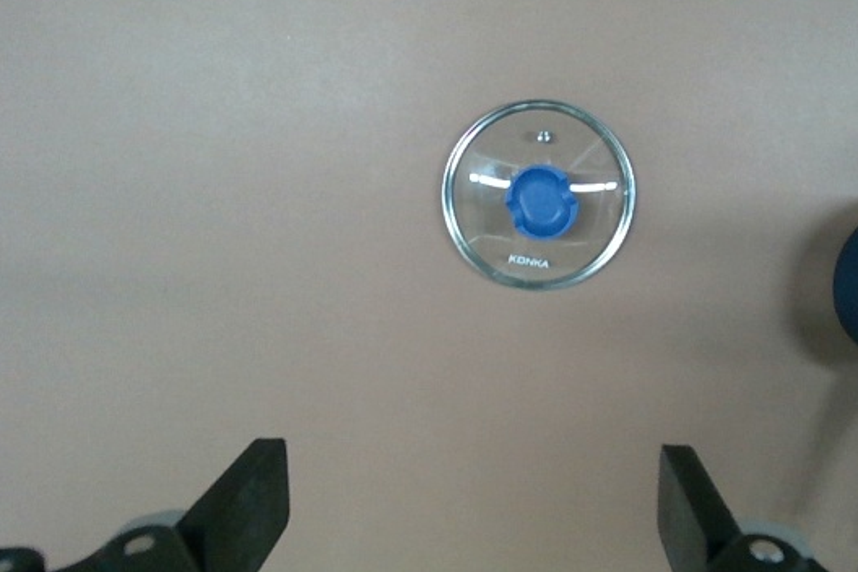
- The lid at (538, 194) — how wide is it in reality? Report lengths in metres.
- about 0.173 metres
